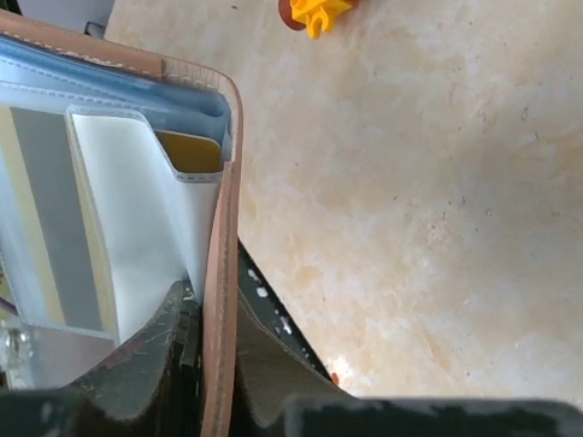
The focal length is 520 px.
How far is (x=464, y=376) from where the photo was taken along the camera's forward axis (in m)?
0.259

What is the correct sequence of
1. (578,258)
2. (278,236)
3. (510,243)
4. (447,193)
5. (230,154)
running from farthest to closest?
(278,236) > (447,193) > (510,243) > (578,258) > (230,154)

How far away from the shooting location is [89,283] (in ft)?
0.477

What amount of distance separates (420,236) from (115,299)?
0.179 m

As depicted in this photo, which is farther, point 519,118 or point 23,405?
point 519,118

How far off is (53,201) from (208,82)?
0.170 feet

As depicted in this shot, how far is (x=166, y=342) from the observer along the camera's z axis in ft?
0.304

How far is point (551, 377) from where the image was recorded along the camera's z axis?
23.2 centimetres

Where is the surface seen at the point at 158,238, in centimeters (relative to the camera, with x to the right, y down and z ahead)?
(-3.4, 0.5, 13.0)

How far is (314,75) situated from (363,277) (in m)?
0.137

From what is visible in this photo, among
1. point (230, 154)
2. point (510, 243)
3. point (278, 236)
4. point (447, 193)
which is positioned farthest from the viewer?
point (278, 236)

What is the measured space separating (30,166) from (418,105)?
0.217 m

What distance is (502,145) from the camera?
0.254 m

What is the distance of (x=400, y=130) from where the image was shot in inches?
11.64

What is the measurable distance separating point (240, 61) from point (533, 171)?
0.245 metres

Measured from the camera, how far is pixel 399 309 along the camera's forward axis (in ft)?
0.946

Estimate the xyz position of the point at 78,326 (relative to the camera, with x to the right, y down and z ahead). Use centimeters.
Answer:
(-6.8, 3.5, 16.0)

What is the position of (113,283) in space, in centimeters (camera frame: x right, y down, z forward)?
(-5.1, 1.8, 14.3)

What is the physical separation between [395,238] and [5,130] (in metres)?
0.218

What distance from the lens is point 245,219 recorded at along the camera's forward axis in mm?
391

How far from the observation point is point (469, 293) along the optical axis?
260 mm

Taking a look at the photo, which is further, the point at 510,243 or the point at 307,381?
the point at 510,243

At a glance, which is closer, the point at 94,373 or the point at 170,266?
the point at 94,373
